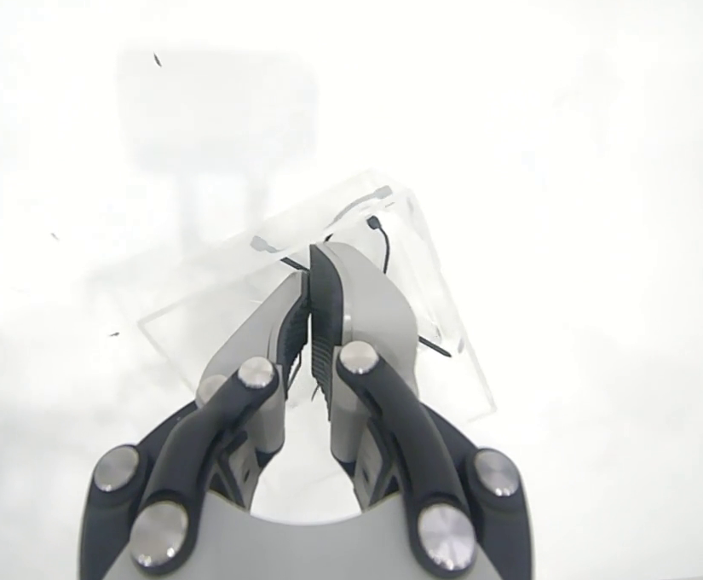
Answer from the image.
Is the point at <695, 341> or is the point at <440, 29> the farther one from the camera? Return JSON.
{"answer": "point at <695, 341>"}
From the camera, how far is the point at <301, 384> in millimeters? Return JSON.
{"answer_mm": 187}
From the point at <522, 404>, how far is the point at <684, 233> in millimeters? Return JSON.
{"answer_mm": 107}
What distance separates the point at <695, 341> from the point at <440, 29> in millimeters? Return JSON.
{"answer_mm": 199}
Length of the straight line joining the point at <193, 570> and the point at <301, 384> in millimeters? Return JSON.
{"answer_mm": 132}
Work out how far the point at <684, 233> is from the camera's viewpoint. In millimeters, please. Return JSON.
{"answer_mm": 182}
What is the depth value of the point at <581, 260> in millimeters? Return JSON.
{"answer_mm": 180}
